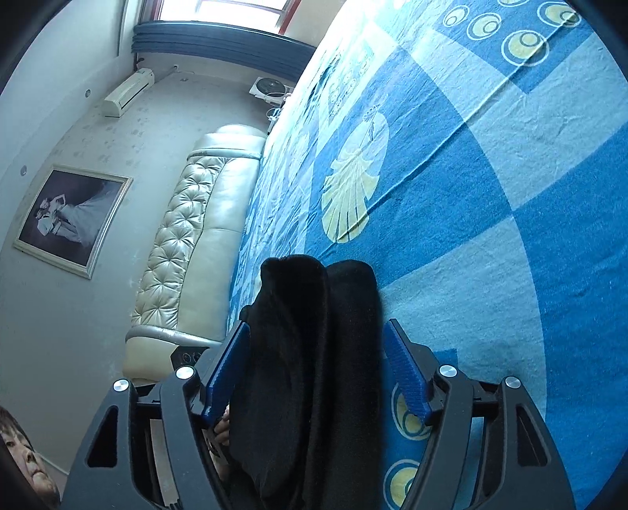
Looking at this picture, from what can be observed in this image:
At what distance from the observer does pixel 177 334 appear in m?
0.968

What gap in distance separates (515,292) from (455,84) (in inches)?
5.05

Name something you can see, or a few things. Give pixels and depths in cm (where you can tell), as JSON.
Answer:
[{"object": "padded cream headboard", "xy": [188, 255], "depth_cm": 117.2}, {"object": "bed cover", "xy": [491, 196], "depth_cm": 8.1}, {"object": "person", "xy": [24, 463]}]

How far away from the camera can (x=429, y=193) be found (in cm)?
12.0

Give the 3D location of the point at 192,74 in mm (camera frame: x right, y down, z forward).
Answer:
(-1591, -2385, 2020)

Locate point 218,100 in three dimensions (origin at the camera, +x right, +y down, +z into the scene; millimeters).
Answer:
(-1082, -1769, 2015)

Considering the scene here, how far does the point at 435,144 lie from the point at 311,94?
571 mm

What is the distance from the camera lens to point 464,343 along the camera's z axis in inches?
3.22

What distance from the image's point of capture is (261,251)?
634mm

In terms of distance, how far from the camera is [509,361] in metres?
0.060

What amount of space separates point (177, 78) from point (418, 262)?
3406mm

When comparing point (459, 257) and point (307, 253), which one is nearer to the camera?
point (459, 257)

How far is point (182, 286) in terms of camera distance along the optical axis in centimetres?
109.1

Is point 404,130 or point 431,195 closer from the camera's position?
point 431,195

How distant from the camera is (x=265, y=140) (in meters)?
1.612

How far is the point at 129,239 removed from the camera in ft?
4.162

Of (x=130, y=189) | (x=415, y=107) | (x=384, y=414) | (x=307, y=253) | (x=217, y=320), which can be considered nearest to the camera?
(x=384, y=414)

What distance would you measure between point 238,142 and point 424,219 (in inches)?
69.04
